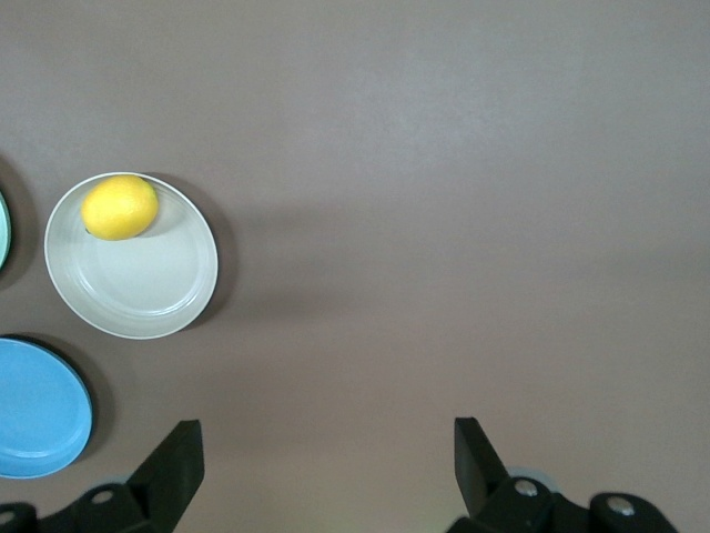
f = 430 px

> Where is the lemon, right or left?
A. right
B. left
B. left
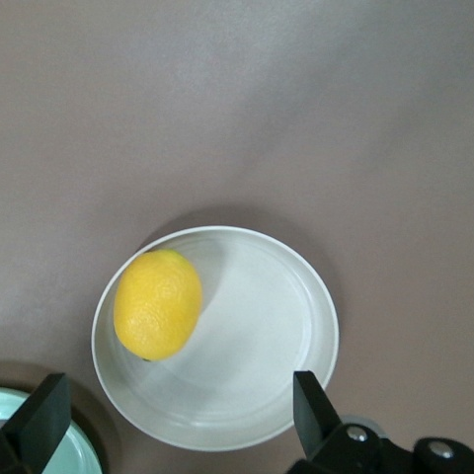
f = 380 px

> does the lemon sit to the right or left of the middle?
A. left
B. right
A. left
